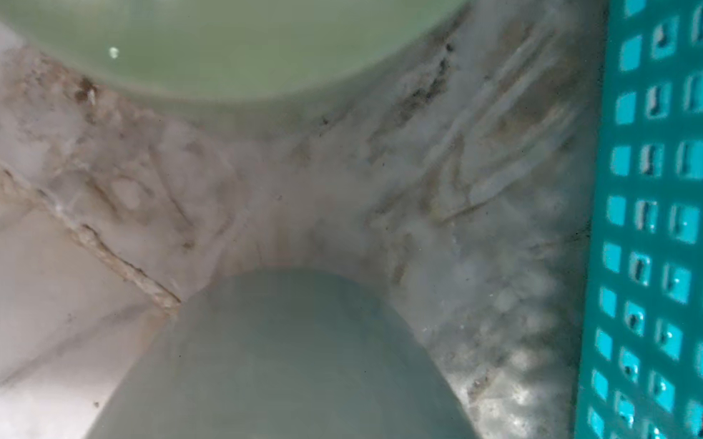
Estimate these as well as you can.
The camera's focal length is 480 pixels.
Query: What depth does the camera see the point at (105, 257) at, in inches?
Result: 5.0 inches.
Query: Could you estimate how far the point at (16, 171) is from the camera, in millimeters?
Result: 121 millimeters.
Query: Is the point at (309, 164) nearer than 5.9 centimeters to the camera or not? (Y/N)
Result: N.
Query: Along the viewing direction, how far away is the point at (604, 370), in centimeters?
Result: 13.4 centimeters.
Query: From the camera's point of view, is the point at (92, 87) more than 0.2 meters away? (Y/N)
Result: N.
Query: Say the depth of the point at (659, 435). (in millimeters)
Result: 108 millimeters.
